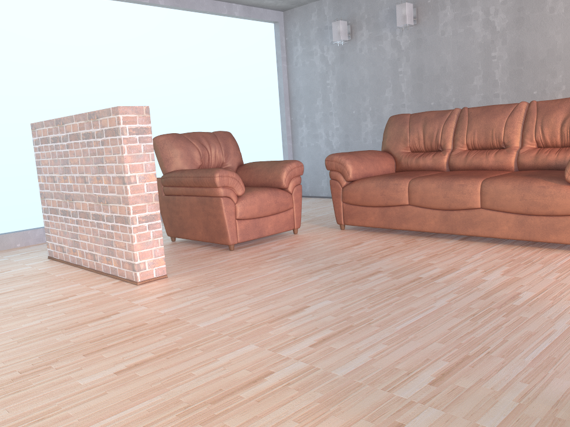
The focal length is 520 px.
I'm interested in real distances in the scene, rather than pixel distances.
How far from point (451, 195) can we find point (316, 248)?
3.36ft

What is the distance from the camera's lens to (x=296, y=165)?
4328 millimetres

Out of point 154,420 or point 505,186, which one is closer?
point 154,420

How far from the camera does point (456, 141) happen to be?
4301mm

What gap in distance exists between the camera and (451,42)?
530 centimetres

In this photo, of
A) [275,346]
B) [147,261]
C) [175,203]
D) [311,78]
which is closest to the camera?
[275,346]

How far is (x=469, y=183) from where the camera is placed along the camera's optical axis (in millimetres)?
3561

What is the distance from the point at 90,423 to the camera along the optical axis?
5.14ft

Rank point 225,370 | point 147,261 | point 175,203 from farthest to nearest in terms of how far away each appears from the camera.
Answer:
1. point 175,203
2. point 147,261
3. point 225,370

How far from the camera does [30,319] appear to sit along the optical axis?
8.54 ft

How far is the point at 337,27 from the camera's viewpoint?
6.07m

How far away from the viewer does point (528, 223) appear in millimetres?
3314

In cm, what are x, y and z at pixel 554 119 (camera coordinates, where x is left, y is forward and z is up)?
(-196, 378, 68)

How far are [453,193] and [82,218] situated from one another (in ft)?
8.40

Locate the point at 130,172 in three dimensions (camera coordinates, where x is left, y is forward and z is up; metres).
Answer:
(0.90, 3.05, 0.24)

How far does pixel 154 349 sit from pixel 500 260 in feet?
6.82

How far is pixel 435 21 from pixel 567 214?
3.01 m

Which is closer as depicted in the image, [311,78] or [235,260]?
[235,260]

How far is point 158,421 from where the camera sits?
1.55 meters

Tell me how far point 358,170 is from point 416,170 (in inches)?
22.1

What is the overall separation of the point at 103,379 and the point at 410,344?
1136 mm

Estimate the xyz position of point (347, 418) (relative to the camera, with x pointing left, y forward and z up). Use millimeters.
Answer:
(-178, 1497, -588)

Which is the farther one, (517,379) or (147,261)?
(147,261)
